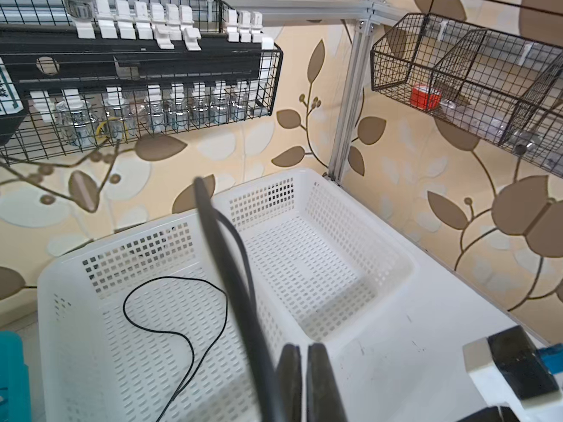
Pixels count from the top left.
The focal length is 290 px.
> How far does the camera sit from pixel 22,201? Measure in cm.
It's 42.9 cm away.
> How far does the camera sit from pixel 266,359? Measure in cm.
It's 7.3 cm away.
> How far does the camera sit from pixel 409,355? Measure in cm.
It's 48.1 cm away.
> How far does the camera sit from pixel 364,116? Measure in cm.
It's 73.4 cm away.
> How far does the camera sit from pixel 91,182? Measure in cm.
It's 47.1 cm away.
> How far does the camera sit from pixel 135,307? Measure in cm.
It's 51.6 cm away.
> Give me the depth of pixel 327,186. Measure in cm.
About 63.2 cm from the camera.
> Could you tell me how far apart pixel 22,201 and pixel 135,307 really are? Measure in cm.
Close to 21.8 cm.
